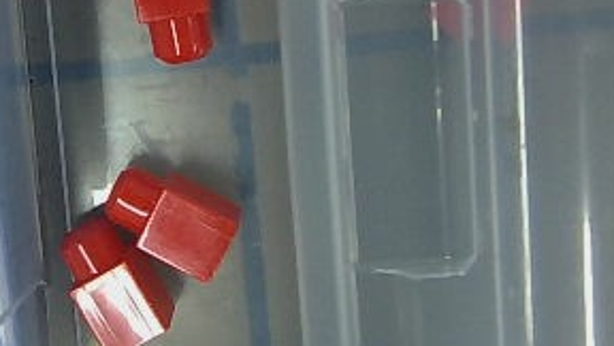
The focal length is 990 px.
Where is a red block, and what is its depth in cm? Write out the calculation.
Pixel: (186, 225)
Edge pixels: (114, 190), (229, 247)
Span in pixels = sqrt((229 - 114)^2 + (247 - 190)^2) = 128 px
Actual span: about 5.6 cm
Depth = focal length * actual span / span in pixels = 990 * 5.6 / 128 = 43.3 cm
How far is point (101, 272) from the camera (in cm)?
43.1
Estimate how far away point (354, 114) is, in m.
0.45
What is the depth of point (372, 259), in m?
0.46
